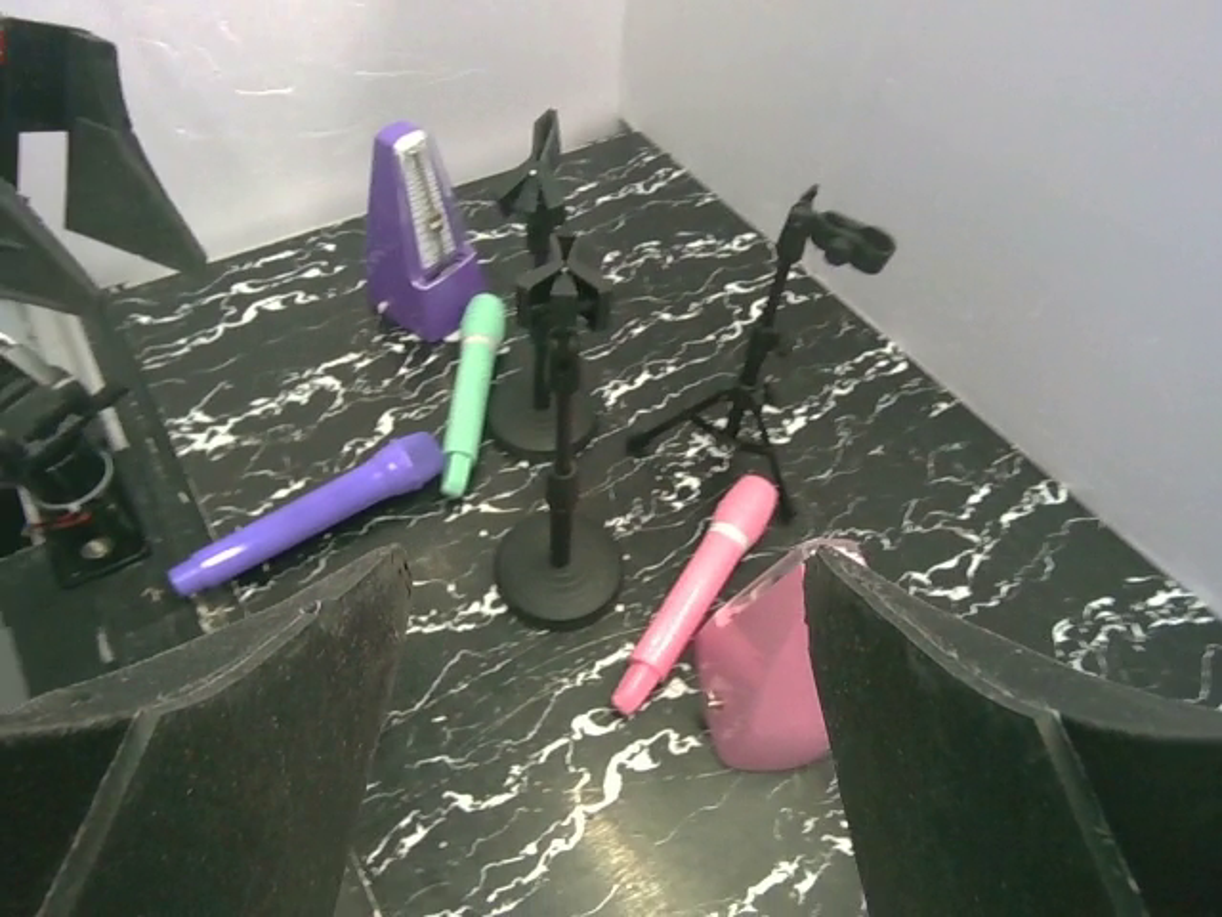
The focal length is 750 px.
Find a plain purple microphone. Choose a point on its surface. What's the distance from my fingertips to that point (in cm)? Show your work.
Where the fingertips would meet: pixel (604, 566), depth ~ 14.9 cm
Plain purple microphone: pixel (405, 463), depth ~ 64.0 cm
Ahead = object depth - fingertip depth = 64.0 - 14.9 = 49.1 cm
Right of the fingertips ~ -17.5 cm
Down from the fingertips ~ -2.2 cm
Distance = sqrt(ahead**2 + right**2 + down**2) = sqrt(49.1**2 + (-17.5)**2 + (-2.2)**2) = 52.2 cm
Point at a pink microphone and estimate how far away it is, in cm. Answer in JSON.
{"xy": [745, 511], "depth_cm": 63.8}
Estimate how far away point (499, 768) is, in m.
0.538
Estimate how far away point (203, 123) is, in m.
0.782
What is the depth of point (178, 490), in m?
0.664
